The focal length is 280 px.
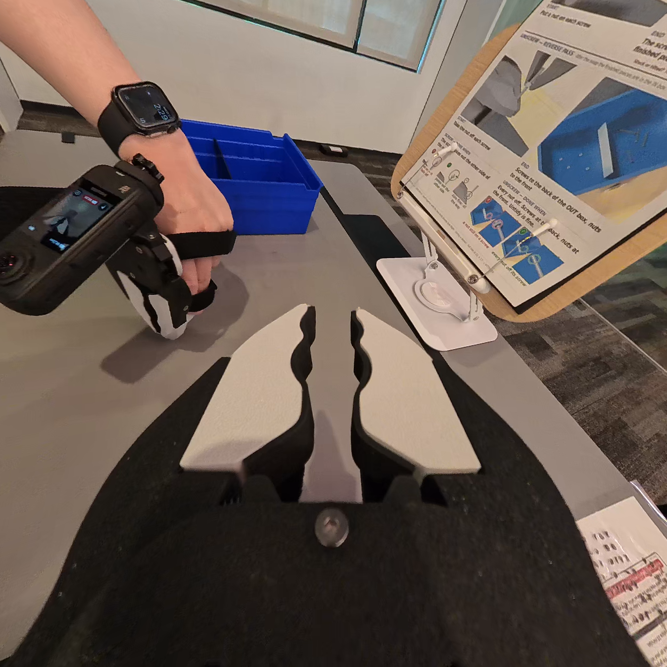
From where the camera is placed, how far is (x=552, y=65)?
30.9cm

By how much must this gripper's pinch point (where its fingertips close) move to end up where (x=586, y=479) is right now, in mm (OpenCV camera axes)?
(332, 202, 224)

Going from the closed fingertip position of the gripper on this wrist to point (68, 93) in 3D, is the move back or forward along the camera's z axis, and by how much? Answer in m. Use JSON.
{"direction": "forward", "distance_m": 0.094}

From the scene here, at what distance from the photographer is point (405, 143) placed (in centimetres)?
323.0

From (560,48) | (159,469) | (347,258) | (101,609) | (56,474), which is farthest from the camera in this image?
(347,258)

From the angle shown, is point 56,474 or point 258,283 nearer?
point 56,474

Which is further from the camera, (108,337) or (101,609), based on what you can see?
(108,337)

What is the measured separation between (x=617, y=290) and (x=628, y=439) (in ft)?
6.010

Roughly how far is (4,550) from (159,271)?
0.235 metres

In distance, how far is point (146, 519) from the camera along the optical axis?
0.053 m

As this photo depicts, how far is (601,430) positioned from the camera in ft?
4.621

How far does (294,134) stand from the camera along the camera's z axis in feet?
8.880

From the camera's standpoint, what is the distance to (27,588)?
7.82 inches

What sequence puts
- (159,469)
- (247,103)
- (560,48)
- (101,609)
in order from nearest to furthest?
(101,609) < (159,469) < (560,48) < (247,103)

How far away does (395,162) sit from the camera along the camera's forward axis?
3237mm

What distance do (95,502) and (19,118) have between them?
3.093 meters

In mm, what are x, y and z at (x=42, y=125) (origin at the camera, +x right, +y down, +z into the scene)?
(-1955, -1399, 1883)

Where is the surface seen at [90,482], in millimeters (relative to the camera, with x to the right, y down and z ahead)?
(-210, 129, 243)

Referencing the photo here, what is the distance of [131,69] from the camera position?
0.819 ft

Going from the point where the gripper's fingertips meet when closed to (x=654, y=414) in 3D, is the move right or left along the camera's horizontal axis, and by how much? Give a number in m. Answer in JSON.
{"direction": "right", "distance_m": 1.817}

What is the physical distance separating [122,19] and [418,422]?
9.926 ft

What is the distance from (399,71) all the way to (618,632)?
3.678 metres

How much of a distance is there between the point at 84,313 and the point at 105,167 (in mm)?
216

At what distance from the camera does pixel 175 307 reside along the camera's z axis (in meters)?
0.259

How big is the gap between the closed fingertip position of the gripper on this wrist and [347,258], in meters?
0.417

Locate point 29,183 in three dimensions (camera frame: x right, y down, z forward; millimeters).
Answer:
(-488, -241, 449)
